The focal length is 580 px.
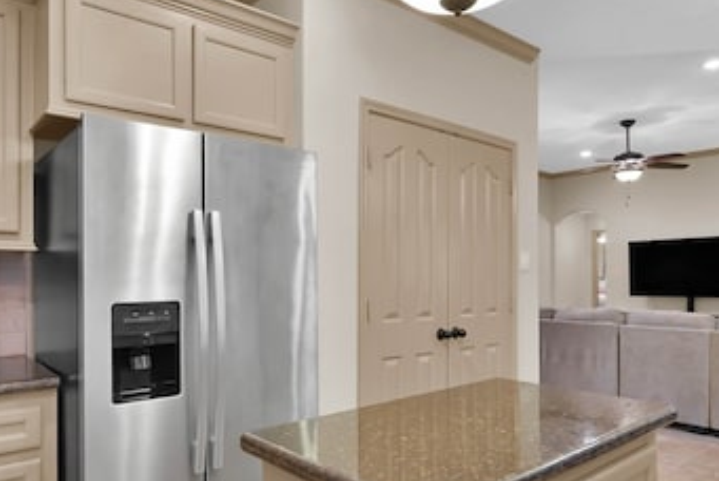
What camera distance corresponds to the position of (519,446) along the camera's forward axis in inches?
46.9

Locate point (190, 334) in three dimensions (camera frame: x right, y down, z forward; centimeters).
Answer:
(-58, 32, 191)

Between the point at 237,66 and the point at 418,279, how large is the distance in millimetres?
1322

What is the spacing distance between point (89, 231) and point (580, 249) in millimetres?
8628

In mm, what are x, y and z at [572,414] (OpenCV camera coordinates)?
(526, 437, 1440)

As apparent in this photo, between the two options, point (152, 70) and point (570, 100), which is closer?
point (152, 70)

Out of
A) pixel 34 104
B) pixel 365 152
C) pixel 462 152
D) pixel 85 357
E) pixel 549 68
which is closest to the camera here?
pixel 85 357

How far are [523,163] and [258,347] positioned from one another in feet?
7.44

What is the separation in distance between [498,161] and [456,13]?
2136 millimetres

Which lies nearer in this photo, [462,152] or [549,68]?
[462,152]

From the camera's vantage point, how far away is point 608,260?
28.1 feet

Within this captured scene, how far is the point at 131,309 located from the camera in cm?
181

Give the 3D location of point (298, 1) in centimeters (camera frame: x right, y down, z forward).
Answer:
(-27, -104, 257)

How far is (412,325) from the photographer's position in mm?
2852

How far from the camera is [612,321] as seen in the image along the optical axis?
484cm

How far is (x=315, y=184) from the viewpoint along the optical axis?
7.65 feet

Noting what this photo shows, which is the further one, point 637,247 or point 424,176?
point 637,247

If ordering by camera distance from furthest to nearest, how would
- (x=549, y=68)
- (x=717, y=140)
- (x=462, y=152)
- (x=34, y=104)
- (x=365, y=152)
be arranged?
(x=717, y=140)
(x=549, y=68)
(x=462, y=152)
(x=365, y=152)
(x=34, y=104)

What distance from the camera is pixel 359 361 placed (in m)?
2.61

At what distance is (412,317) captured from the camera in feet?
9.37

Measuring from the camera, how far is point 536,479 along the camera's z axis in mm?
1041

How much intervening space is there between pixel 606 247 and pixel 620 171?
8.23 feet

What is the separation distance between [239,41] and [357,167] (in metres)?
0.74
